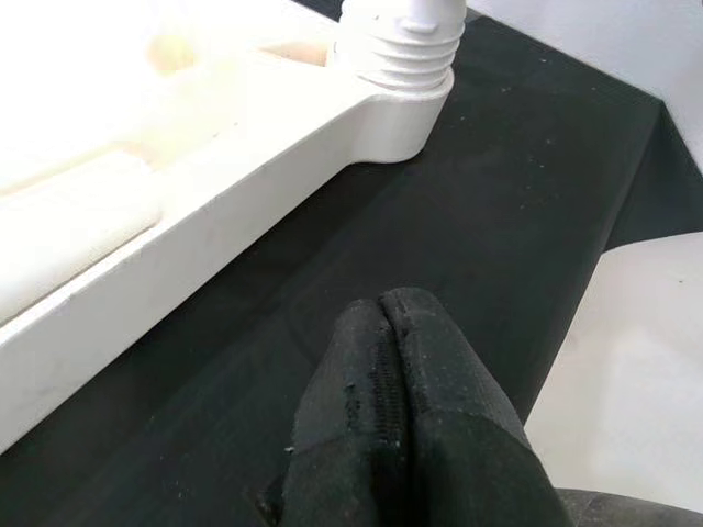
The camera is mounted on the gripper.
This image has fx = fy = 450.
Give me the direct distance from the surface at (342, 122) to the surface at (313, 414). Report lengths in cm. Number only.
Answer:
13.5
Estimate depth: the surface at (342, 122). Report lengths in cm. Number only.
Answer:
17.5
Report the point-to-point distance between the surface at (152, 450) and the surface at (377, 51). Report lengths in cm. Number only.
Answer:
15.6
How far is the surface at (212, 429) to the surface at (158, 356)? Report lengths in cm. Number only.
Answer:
3.0
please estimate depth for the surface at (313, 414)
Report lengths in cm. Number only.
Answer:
6.4
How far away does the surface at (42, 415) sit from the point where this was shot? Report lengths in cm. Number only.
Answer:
12.1
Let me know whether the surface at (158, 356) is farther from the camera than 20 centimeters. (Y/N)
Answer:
N
